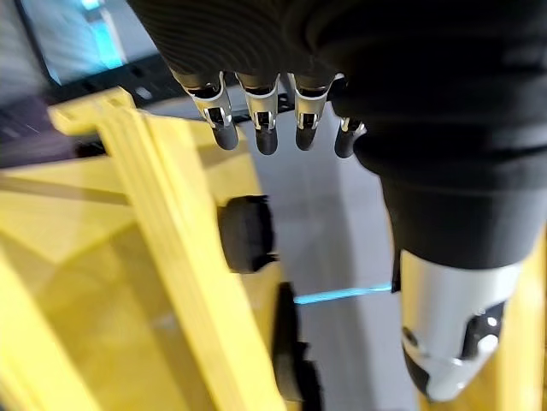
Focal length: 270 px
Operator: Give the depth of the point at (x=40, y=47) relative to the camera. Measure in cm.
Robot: 64.8
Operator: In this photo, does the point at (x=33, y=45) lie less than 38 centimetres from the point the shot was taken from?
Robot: No.
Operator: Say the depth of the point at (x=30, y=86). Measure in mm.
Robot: 611
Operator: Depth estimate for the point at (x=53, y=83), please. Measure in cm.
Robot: 66.5
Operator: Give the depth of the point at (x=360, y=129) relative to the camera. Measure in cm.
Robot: 15.8
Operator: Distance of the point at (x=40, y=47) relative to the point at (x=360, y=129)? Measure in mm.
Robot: 885
